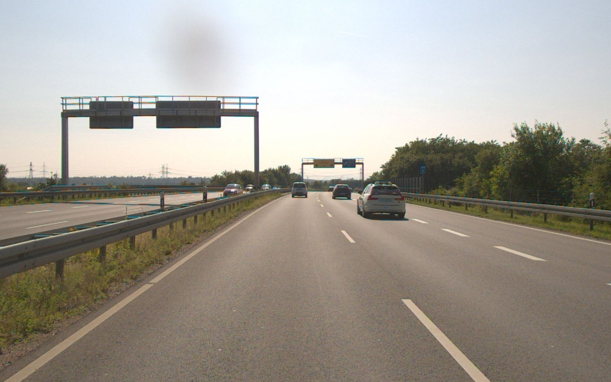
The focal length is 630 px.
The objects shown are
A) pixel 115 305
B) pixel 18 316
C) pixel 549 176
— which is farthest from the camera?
pixel 549 176

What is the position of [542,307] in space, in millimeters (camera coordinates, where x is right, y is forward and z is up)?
(3040, 8089, -1423)

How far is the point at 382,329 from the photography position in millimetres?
6712

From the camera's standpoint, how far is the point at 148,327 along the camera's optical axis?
659 cm

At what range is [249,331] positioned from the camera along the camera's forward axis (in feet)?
21.6

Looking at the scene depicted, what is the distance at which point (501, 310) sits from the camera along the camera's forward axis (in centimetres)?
785

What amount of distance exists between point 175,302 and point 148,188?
229 ft

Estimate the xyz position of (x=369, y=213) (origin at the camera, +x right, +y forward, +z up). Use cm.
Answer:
(277, 2722, -94)

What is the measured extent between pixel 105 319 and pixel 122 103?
46049 millimetres

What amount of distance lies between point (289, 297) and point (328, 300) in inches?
22.1

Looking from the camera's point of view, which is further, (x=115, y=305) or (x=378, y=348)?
(x=115, y=305)

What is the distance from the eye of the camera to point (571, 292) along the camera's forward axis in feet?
30.3

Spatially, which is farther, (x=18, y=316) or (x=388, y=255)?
(x=388, y=255)

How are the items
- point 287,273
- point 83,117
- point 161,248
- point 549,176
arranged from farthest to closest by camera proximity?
point 83,117 → point 549,176 → point 161,248 → point 287,273

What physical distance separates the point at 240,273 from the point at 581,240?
12413 millimetres

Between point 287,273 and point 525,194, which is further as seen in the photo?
point 525,194

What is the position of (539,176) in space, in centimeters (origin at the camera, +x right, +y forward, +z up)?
(1225, 3299, 71)

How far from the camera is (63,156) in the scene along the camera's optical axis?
166ft

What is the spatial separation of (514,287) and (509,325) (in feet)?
8.91

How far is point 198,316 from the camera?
7.27 m

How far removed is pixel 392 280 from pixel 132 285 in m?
4.04

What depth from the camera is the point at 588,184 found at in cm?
2538

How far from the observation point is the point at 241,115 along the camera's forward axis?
5078 centimetres
